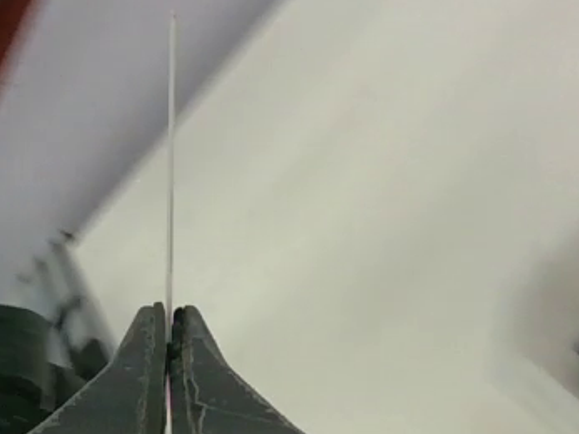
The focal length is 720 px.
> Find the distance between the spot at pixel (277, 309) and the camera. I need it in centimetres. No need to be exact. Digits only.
54
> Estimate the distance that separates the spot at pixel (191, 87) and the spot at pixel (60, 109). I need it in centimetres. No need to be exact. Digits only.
15
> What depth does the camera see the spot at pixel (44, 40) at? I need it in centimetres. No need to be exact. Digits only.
74
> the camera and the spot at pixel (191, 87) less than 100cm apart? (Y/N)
Y
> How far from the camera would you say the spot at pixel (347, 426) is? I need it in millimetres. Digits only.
451
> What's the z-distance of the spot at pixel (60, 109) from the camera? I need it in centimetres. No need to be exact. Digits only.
78
